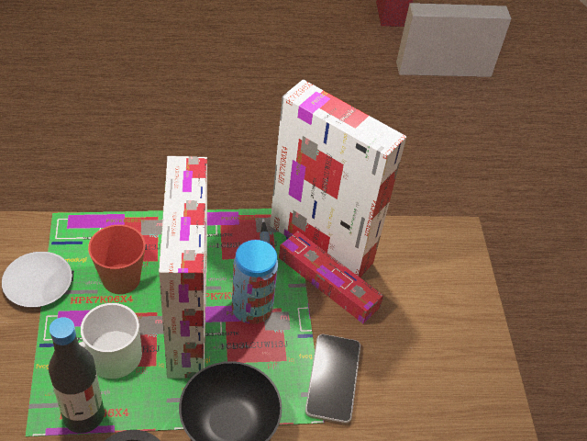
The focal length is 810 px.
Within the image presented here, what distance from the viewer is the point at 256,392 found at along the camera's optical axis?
1.191 m

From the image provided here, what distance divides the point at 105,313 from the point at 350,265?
1.329 feet

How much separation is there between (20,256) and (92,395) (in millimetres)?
334

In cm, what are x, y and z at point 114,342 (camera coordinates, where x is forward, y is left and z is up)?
(124.2, 27.7, -18.8)

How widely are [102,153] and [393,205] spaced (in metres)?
1.006

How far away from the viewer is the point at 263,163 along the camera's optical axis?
2.780m

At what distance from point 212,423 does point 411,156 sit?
1848mm

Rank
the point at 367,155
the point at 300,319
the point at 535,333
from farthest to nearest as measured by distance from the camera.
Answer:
1. the point at 535,333
2. the point at 300,319
3. the point at 367,155

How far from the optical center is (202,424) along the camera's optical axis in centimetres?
116.5

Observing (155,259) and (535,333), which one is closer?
(155,259)

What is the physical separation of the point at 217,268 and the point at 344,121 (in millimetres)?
352

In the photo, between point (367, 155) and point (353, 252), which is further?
point (353, 252)

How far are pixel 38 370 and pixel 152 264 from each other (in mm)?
257

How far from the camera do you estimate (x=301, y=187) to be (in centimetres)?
129.9

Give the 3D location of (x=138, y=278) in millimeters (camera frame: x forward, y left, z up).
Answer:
(1303, 250, -94)

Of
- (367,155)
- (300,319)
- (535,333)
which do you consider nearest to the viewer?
(367,155)

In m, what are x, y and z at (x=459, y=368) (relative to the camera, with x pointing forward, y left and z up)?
(1.271, -0.258, -0.231)

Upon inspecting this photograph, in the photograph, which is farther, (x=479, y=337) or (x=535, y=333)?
(x=535, y=333)

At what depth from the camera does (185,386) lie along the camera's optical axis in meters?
1.155

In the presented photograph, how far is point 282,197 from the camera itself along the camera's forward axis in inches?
53.11

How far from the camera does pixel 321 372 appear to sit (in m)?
1.234

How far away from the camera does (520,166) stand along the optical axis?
2.873 metres

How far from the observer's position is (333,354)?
1.257m
